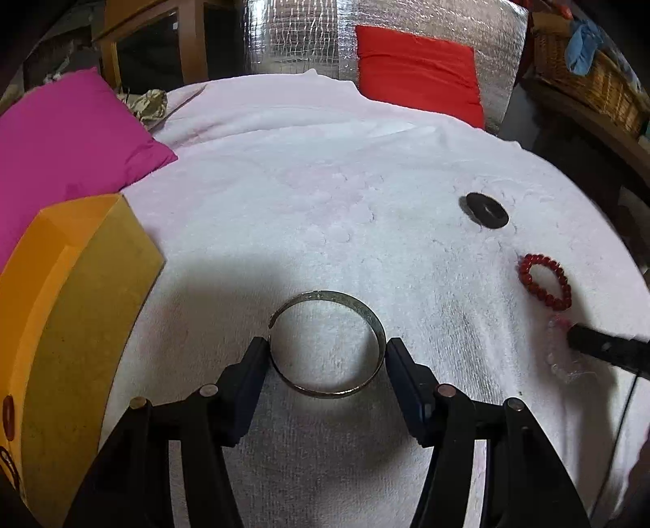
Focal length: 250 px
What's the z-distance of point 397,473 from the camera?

About 8.5 cm

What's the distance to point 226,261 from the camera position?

About 15.9 cm

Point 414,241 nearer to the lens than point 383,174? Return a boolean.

True

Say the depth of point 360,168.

About 24.3 cm

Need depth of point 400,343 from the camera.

About 11.1 cm

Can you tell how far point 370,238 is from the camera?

About 17.7 cm

